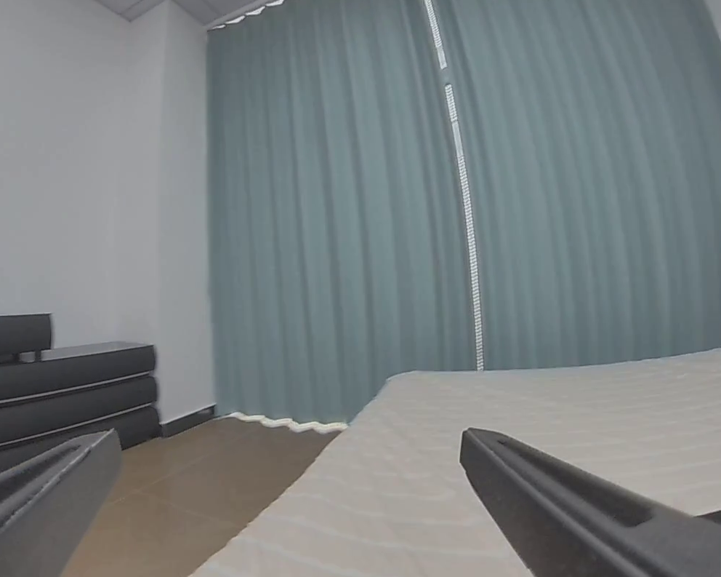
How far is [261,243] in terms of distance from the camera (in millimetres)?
2262

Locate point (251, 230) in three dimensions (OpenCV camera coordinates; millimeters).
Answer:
(-682, -363, 2279)

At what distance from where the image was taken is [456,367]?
1.950 m

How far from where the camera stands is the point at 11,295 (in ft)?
4.559

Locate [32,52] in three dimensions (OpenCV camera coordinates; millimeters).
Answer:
(-1809, -1328, 1368)

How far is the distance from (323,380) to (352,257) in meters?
0.721

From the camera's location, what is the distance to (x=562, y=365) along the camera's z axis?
5.904 ft

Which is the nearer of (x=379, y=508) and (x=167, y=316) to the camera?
(x=379, y=508)

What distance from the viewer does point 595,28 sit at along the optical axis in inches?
65.02

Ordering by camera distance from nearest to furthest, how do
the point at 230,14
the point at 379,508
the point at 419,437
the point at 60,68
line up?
the point at 379,508
the point at 419,437
the point at 60,68
the point at 230,14

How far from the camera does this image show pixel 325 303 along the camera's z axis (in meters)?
2.151

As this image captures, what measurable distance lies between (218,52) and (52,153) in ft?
4.730

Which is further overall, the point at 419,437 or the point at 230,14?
the point at 230,14

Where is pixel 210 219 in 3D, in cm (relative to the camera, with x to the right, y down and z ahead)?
(-99.9, -45.9, 236.5)

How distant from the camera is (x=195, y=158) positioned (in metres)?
2.245

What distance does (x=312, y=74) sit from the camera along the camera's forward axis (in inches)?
84.29

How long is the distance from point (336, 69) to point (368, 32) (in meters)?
0.311

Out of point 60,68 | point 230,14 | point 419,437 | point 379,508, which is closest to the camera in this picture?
point 379,508

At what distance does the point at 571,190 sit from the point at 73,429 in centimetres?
266.0

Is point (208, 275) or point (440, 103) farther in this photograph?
point (208, 275)

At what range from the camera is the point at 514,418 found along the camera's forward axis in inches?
39.09

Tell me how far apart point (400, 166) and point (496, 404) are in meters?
1.355

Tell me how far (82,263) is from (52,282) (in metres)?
0.229
